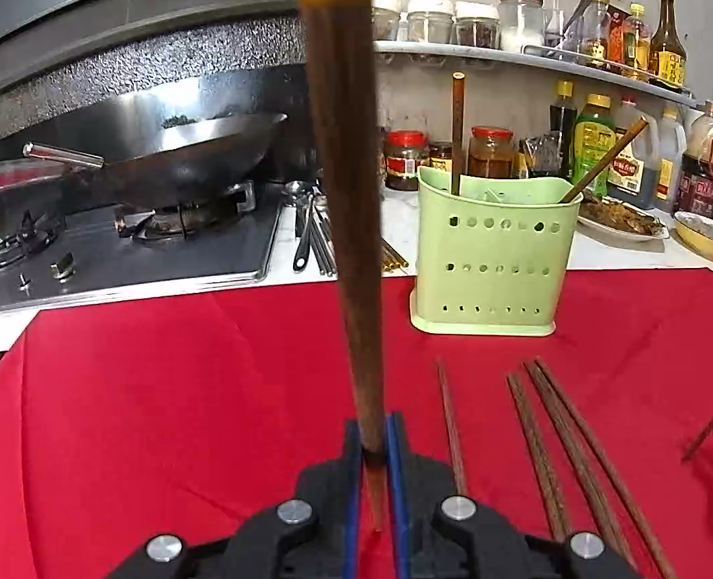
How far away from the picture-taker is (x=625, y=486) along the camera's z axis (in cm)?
20.6

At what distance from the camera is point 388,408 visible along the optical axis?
0.958ft

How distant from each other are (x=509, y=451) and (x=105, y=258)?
0.587 m

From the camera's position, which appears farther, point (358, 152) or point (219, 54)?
point (219, 54)

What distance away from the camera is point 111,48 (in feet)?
2.112

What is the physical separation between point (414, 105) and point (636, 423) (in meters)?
0.719

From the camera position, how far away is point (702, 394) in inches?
10.77

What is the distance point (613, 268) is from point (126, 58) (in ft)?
3.147

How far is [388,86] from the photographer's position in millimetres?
761

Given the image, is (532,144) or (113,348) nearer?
(113,348)

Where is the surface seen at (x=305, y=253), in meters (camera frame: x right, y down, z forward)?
(-0.067, -0.047, 0.540)

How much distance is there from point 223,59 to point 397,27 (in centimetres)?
33.7

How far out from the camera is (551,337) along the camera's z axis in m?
0.360

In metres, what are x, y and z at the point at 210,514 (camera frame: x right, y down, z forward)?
(-0.090, 0.133, 0.212)

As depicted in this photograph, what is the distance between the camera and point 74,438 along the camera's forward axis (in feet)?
0.844

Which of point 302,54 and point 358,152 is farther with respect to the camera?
point 302,54

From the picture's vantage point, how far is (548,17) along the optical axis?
2.031ft

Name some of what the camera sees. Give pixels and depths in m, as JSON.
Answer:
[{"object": "plain red tablecloth", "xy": [169, 402], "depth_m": 0.297}, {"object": "pale green holder", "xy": [495, 262], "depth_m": 0.336}]
